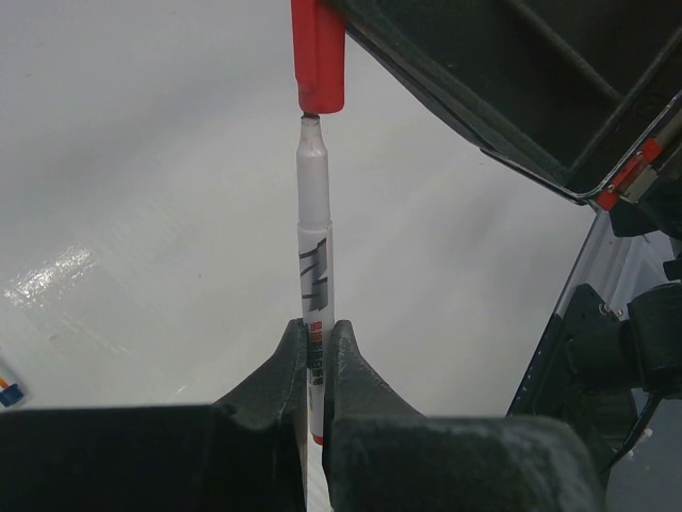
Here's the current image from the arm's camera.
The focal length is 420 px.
Input: Depth estimate for point (564, 74), please. (in cm)
Output: Around 9.9 cm
Input: What depth would a depth sensor at the camera report for point (649, 318)? (in cm)
Output: Around 34.8 cm
Input: distance point (294, 123) and point (243, 141)
(in cm)
Output: Around 5.6 cm
Input: what depth is point (243, 141) at
(in cm)
Output: Around 33.7 cm
Input: From where this photo was taken, how far away is point (388, 204)? (in cm)
Output: Around 39.1 cm
Input: What depth does the camera see point (378, 209) at? (in cm)
Output: Around 38.2 cm
Input: If I'm looking through this camera, how far away is point (545, 90)? (in cm)
Output: Around 10.0 cm
